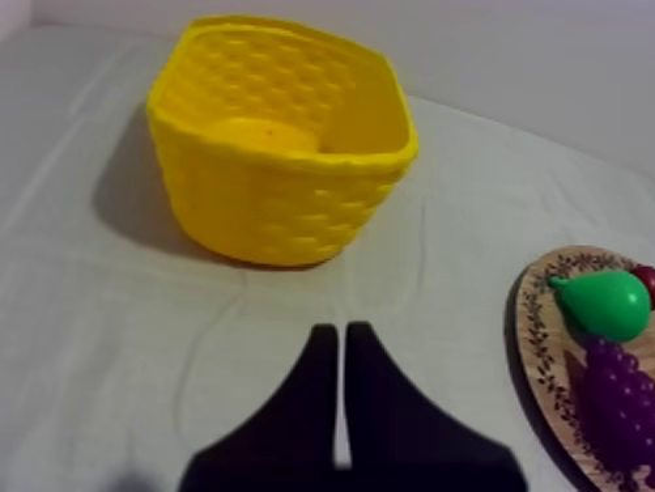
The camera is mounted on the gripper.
Any idea how wide the yellow basket near x=284, y=134 is? No need to be exact.
Answer: 175 mm
I want to know how far the yellow basket near x=284, y=134 is from the camera. No need to be exact.
Answer: 506 mm
